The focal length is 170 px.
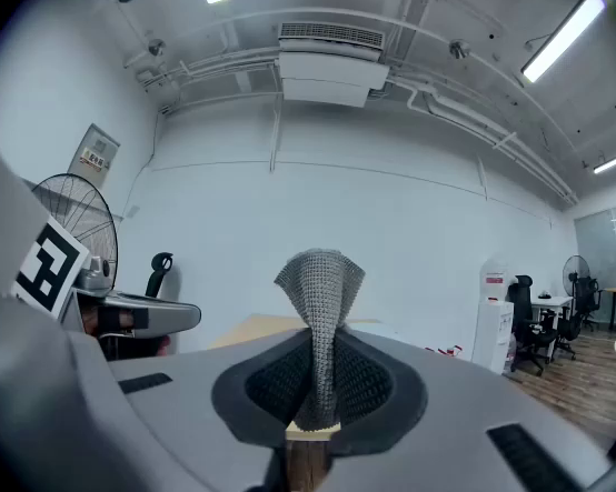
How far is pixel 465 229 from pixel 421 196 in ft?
2.13

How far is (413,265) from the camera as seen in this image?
53.74 inches

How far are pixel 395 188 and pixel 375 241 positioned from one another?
624mm

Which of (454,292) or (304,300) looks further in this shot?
(454,292)

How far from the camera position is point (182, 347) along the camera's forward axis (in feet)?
4.27

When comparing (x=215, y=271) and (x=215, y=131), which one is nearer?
(x=215, y=271)

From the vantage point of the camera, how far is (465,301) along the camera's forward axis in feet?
4.15

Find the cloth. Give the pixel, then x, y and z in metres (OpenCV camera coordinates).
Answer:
[319, 284], at (0.007, 0.024, 0.103)

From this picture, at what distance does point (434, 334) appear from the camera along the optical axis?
1.23 meters

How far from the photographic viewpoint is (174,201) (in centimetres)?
159.7

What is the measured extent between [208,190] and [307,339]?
6.334 ft

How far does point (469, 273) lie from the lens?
4.309 feet

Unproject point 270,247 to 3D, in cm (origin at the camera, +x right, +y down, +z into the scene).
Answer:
(-32.3, 0.9, 145.2)

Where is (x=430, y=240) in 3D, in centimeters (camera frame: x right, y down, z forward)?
(119.8, -5.5, 140.0)

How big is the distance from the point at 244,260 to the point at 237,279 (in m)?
0.17

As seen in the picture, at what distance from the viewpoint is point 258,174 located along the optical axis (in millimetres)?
1594

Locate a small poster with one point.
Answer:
(97, 153)

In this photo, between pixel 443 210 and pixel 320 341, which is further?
pixel 443 210

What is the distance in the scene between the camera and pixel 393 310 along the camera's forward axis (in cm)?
130.2
